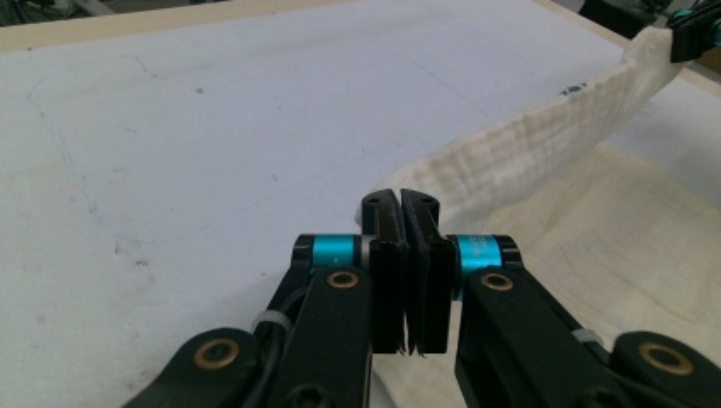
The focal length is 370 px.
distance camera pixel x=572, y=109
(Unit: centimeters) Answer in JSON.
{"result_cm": 19.6}

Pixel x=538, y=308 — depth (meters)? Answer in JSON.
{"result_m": 0.062}

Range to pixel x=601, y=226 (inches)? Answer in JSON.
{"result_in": 9.9}

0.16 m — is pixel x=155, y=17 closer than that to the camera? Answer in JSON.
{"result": false}

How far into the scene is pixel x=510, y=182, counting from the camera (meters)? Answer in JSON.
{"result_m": 0.189}

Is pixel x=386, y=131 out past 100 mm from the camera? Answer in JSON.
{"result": true}

